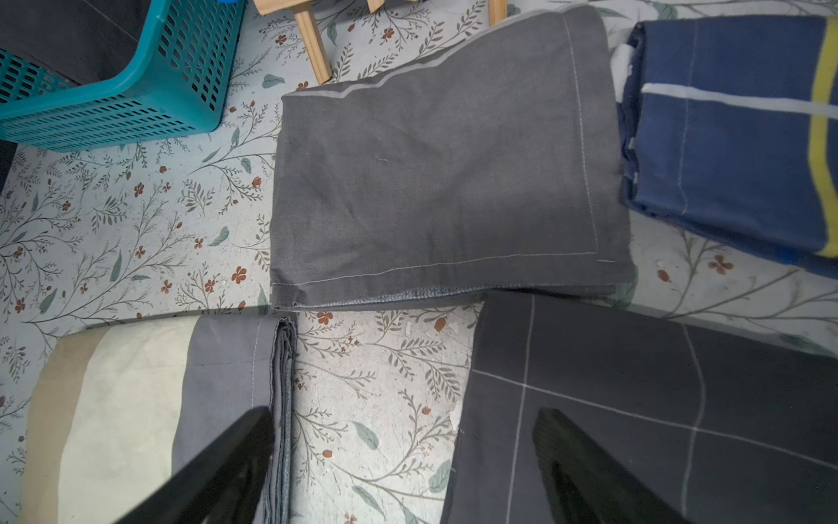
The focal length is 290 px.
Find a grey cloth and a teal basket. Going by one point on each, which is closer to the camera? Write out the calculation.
Grey cloth: at (446, 184), depth ≈ 23.9 cm
Teal basket: at (161, 99), depth ≈ 28.8 cm
Comparison: 23.9 < 28.8
Answer: grey cloth
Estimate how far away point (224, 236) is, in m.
0.32
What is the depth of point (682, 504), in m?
0.16
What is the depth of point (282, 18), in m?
0.37
